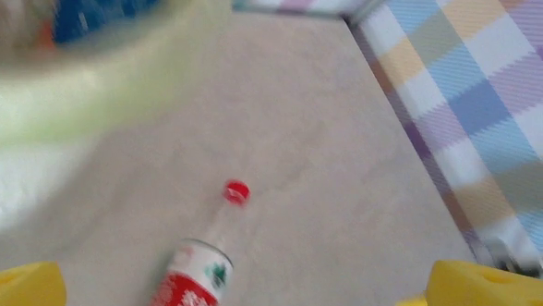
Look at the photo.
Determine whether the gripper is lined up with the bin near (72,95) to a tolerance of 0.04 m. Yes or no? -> no
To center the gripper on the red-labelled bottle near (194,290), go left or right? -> left
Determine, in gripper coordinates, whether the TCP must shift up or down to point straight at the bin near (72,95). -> up
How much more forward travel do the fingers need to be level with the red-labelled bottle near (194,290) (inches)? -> about 7.1 in
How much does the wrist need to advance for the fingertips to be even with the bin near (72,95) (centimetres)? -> about 6.2 cm
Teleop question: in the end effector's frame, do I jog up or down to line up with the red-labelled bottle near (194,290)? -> down
